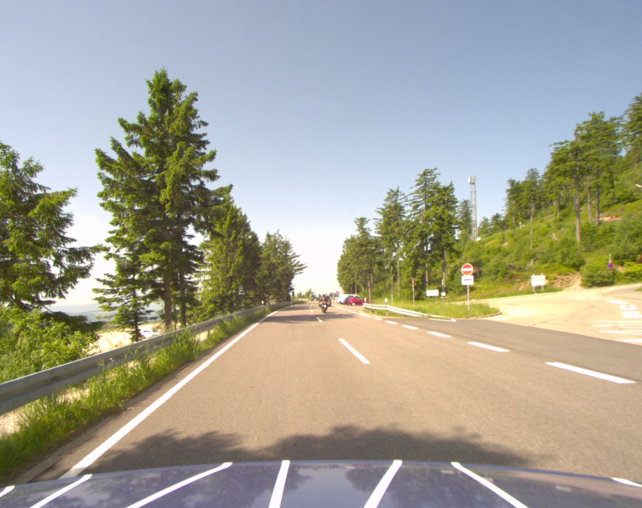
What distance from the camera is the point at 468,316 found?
20.6m

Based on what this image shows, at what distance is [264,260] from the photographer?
50.4 m

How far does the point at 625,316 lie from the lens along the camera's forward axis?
1721 cm

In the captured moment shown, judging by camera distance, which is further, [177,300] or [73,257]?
[177,300]

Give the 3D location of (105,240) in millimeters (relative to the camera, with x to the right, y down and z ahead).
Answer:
(-12313, -800, 17836)

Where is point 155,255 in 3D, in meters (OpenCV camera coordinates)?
(-8.79, 0.06, 16.65)

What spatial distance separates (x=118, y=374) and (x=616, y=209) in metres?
107

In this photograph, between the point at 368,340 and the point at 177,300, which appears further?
the point at 177,300

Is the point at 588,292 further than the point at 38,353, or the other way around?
the point at 588,292

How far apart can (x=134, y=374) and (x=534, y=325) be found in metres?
16.0

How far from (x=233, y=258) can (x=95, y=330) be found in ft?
82.3

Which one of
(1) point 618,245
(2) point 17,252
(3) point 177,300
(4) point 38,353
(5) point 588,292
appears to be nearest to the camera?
(4) point 38,353

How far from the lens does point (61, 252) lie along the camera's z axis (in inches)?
363

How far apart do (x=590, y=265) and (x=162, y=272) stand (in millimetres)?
48841

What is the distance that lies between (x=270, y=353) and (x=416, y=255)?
46831mm

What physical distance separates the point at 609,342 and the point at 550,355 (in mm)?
3270

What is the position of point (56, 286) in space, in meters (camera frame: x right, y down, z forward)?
(-7.30, 0.87, 8.34)

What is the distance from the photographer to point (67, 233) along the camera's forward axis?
8.55 m

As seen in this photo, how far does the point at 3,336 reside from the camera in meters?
5.68

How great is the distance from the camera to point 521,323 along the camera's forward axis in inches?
632

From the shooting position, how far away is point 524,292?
46.2 metres

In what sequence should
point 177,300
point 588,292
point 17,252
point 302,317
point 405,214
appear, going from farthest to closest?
point 405,214
point 588,292
point 302,317
point 177,300
point 17,252

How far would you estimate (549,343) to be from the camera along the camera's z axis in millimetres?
10037
